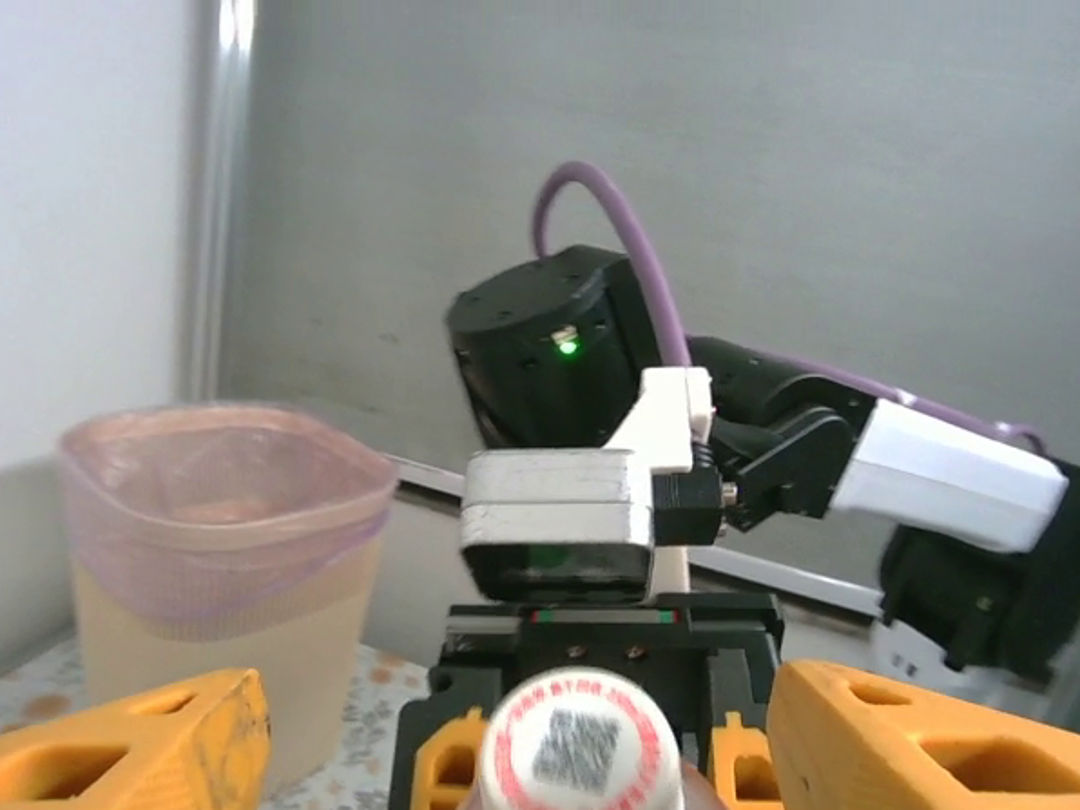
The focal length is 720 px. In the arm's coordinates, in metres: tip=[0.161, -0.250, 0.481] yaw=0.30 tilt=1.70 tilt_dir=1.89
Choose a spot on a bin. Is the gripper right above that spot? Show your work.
Bin: at (227, 524)
Spot straight below the gripper: (504, 768)
Offset right in the picture ≈ -0.174 m
Offset up in the picture ≈ 0.372 m
Picture right, in the arm's axes = (cos(yaw), sin(yaw)) = (cos(0.30), sin(0.30)) = (0.955, 0.296)
Picture up, in the arm's axes = (-sin(yaw), cos(yaw)) = (-0.296, 0.955)
Move = offset right · picture right + offset up · picture up = -0.174 · (0.955, 0.296) + 0.372 · (-0.296, 0.955) = (-0.276, 0.304) m
Goal = tip + move = (0.161, -0.250) + (-0.276, 0.304) = (-0.115, 0.054) m
Length of the move = √((-0.276)² + 0.304²) = 0.411 m
Lined up (within 0.02 m)? 0.411 ≥ 0.02, so no
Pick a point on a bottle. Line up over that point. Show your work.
Bottle: at (586, 787)
Spot straight below the gripper: (504, 768)
Offset right in the picture ≈ 0.011 m
Offset up in the picture ≈ -0.002 m
Picture right, in the arm's axes = (cos(yaw), sin(yaw)) = (cos(0.30), sin(0.30)) = (0.955, 0.296)
Picture up, in the arm's axes = (-sin(yaw), cos(yaw)) = (-0.296, 0.955)
Move = offset right · picture right + offset up · picture up = 0.011 · (0.955, 0.296) + (-0.002) · (-0.296, 0.955) = (0.011, 0.001) m
Goal = tip + move = (0.161, -0.250) + (0.011, 0.001) = (0.172, -0.249) m
Length of the move = √(0.011² + 0.001²) = 0.011 m
Lined up already (within 0.02 m)? 0.011 < 0.02, so yes
